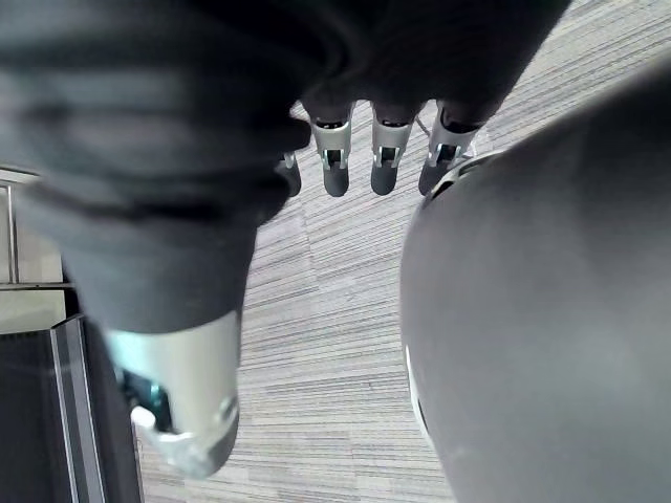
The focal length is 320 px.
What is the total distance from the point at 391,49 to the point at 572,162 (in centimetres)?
5.6

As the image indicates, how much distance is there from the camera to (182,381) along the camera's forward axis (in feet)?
0.22

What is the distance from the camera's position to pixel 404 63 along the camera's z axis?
65mm

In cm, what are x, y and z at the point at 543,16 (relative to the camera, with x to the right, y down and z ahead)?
(4.3, -4.9, 6.2)

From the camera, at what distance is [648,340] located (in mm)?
62

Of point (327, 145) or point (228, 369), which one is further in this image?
point (327, 145)

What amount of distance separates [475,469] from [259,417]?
2.659 feet

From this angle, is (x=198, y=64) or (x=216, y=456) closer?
(x=198, y=64)

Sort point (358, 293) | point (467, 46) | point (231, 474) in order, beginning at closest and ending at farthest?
1. point (467, 46)
2. point (358, 293)
3. point (231, 474)

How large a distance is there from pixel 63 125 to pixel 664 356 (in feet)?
0.36

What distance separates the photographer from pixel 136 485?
1.02 meters

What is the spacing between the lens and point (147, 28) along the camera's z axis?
3.7cm

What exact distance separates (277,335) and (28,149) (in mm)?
764

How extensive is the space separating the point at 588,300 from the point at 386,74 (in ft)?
0.22

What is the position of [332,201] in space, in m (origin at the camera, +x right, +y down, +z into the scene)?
(0.015, -0.140, 0.716)

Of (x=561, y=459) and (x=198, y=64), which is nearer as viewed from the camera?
(x=198, y=64)

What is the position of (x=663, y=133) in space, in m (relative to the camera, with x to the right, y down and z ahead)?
(0.073, -0.028, 0.067)

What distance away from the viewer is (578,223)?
2.95 inches

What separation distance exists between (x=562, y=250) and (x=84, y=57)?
0.10 meters

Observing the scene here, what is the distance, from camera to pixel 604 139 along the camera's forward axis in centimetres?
7.7

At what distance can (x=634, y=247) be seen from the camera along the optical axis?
0.07m

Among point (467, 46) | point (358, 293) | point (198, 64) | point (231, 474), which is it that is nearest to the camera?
point (198, 64)

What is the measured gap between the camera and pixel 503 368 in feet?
0.27
